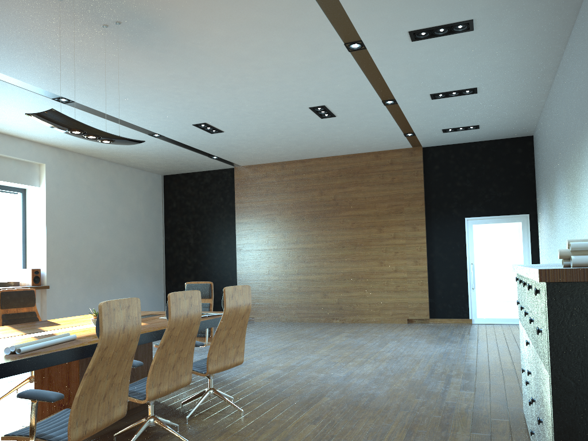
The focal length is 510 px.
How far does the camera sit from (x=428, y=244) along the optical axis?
35.1ft

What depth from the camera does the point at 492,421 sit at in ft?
13.2

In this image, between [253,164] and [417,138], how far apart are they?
3962mm

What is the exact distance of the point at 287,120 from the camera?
8.53 meters

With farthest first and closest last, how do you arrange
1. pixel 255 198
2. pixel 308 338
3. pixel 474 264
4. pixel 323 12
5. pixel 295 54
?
pixel 255 198, pixel 474 264, pixel 308 338, pixel 295 54, pixel 323 12

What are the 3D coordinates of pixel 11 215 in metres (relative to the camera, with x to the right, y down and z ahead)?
(-5.26, -0.53, 9.47)

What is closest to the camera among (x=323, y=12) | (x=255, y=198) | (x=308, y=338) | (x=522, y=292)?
(x=522, y=292)

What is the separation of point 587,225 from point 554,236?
106 inches

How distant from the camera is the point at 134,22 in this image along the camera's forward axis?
5.00m

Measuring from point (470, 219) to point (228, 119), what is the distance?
5.34 m

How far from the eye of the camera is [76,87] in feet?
22.0

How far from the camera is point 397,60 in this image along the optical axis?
6.13 metres

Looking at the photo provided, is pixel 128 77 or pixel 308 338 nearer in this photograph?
pixel 128 77

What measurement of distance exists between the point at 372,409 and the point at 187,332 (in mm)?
1837

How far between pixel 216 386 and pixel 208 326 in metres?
1.04

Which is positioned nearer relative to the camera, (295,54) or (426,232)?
(295,54)

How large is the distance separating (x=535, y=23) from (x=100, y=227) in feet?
29.3

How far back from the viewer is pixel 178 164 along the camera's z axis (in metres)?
11.8

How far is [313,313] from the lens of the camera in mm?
11440

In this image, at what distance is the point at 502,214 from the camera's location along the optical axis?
10.2m

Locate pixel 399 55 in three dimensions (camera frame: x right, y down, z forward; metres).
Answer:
(1.25, -2.22, 5.98)

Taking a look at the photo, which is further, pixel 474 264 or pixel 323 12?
pixel 474 264

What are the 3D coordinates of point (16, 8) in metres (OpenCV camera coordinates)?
(-2.54, -2.16, 4.66)
